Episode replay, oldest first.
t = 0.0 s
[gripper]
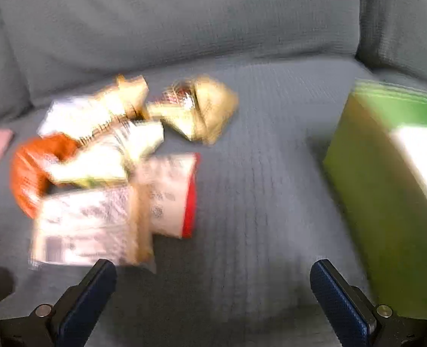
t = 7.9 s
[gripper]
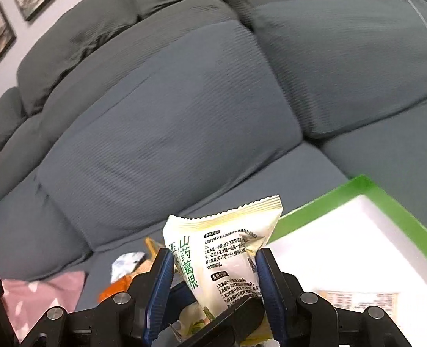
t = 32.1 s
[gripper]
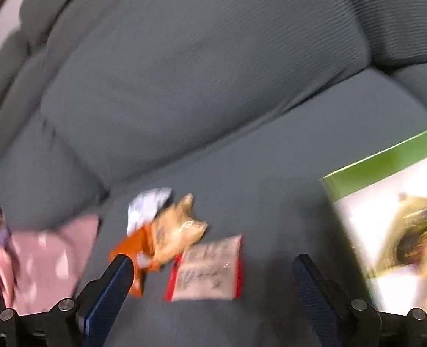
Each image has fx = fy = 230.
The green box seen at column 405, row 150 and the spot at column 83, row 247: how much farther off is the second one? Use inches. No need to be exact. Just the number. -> 13
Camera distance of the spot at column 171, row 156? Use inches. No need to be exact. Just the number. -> 18
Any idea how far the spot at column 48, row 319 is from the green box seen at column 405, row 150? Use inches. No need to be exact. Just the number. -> 9
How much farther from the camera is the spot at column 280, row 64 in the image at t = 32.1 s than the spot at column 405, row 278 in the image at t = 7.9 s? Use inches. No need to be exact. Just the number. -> 6
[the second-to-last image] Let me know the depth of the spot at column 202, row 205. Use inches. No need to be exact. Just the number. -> 22
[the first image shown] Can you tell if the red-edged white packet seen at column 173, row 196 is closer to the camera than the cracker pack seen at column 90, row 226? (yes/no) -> no
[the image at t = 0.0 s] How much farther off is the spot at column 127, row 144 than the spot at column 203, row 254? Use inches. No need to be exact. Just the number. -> 2
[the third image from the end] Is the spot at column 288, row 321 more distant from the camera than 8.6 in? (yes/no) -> no
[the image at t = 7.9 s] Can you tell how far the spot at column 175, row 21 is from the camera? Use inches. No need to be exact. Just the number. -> 21
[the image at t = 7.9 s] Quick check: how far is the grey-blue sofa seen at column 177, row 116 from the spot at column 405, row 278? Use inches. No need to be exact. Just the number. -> 19
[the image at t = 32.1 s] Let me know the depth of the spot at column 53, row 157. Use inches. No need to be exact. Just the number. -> 20
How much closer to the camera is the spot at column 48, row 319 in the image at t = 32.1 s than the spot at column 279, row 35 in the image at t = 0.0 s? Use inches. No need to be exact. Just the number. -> 11
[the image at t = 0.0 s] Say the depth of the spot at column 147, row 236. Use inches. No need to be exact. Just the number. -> 5
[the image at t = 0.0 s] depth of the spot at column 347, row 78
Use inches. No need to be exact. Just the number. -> 12
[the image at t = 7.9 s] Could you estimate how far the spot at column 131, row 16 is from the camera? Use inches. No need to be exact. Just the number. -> 23
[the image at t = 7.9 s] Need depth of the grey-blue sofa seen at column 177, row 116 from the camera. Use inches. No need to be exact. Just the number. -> 19
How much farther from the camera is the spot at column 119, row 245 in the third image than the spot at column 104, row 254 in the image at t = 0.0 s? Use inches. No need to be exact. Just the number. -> 7
